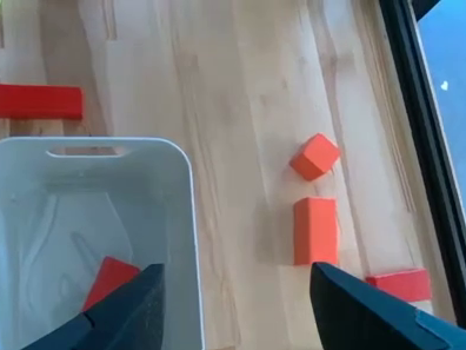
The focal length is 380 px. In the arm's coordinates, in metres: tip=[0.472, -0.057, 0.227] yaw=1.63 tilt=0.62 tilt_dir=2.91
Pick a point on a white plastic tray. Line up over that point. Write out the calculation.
White plastic tray: at (11, 190)
Where the gripper would land: (164, 295)
Offset right in the image: about -0.122 m
Offset up in the image: about 0.076 m
Image right, in the arm's axes = (cos(yaw), sin(yaw)) = (cos(1.63), sin(1.63)) = (-0.059, 0.998)
Image up, in the arm's axes = (-sin(yaw), cos(yaw)) = (-0.998, -0.059)
Move = offset right * image right + offset up * image up = -0.122 * (-0.059, 0.998) + 0.076 * (-0.998, -0.059) = (-0.069, -0.126) m
New position = tip + move = (0.472, -0.057) + (-0.069, -0.126) = (0.403, -0.183) m
Length of the move = sqrt((-0.069)^2 + (-0.126)^2) = 0.144 m
Already lined up (within 0.02 m)? 0.144 >= 0.02, so no
